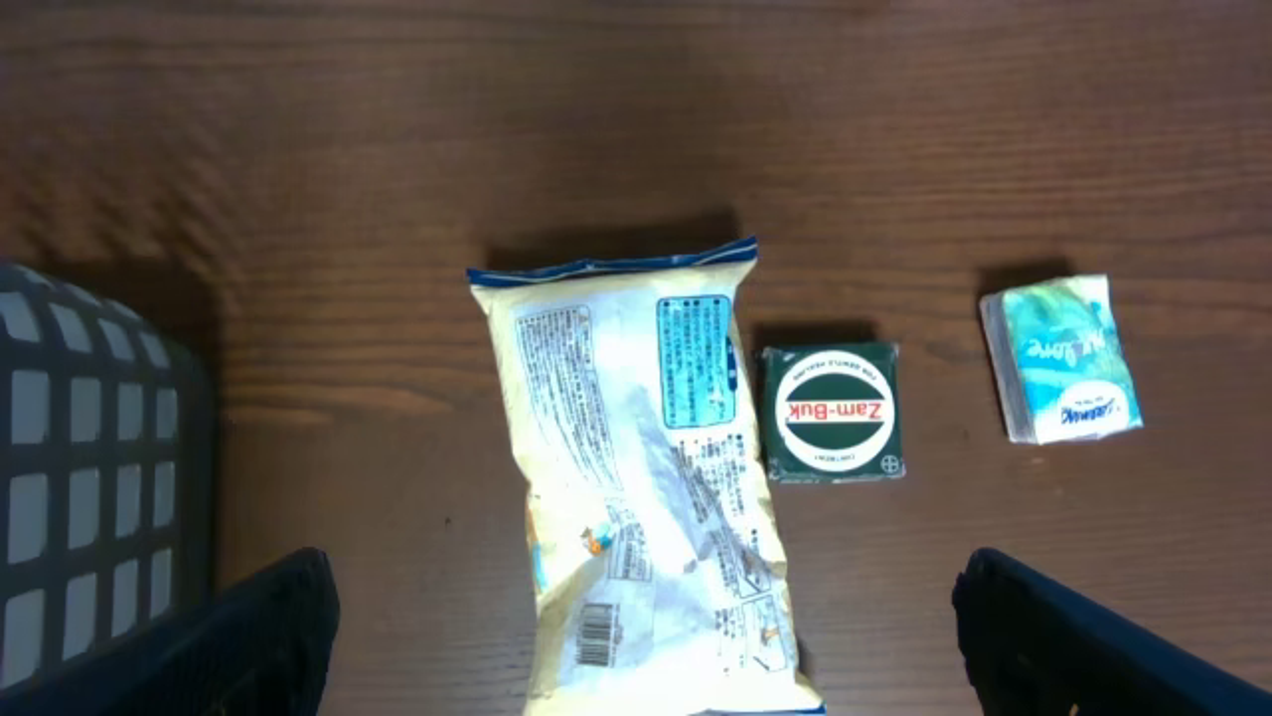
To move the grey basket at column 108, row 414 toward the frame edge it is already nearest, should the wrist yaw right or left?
Right.
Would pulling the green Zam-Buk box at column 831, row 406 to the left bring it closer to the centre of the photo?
Yes.
